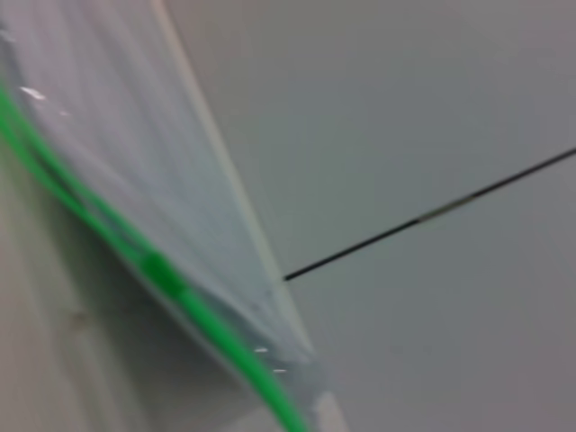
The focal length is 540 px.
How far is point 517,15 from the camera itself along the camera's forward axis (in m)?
0.434

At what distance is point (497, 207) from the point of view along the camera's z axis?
43.0cm

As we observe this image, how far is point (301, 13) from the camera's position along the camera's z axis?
47.4 centimetres

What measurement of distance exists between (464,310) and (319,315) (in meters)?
0.113

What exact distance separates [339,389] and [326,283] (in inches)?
3.29

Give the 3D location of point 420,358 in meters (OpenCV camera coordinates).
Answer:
(0.099, 0.111, 0.430)

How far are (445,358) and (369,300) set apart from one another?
7.3cm

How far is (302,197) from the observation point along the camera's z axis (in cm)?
46.2

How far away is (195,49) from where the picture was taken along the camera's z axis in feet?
1.596

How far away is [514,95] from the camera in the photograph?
1.416ft

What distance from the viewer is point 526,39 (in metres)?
0.432

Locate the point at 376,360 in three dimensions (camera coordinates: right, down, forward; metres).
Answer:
(0.065, 0.114, 0.434)

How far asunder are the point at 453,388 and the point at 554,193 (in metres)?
0.170

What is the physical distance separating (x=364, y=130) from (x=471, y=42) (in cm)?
10.8

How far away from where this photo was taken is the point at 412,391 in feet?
1.407

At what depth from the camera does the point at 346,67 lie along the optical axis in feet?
1.525

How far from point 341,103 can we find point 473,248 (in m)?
0.161

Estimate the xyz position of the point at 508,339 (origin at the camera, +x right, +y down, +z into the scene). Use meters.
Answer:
(0.165, 0.094, 0.423)
